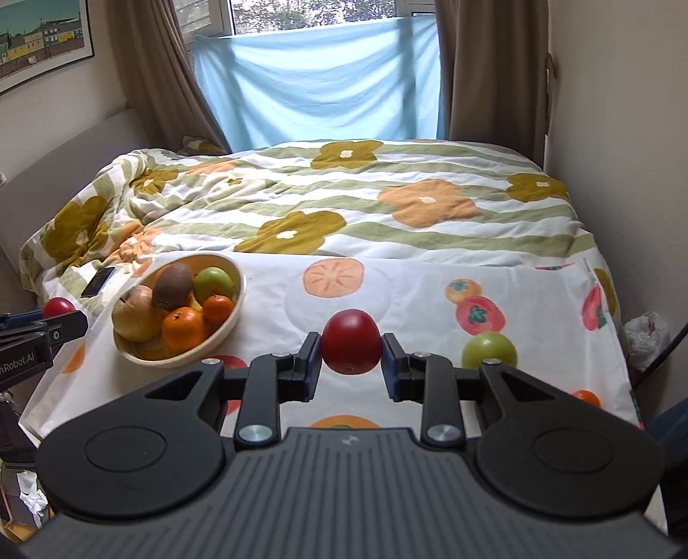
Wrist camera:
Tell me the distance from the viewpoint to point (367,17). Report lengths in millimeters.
1215 millimeters

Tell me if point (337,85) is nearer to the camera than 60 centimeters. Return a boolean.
False

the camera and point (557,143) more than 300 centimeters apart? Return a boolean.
False

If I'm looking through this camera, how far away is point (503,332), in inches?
12.8 inches

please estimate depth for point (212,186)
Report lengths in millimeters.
1133 millimeters

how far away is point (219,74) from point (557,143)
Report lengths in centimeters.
172.3 centimeters

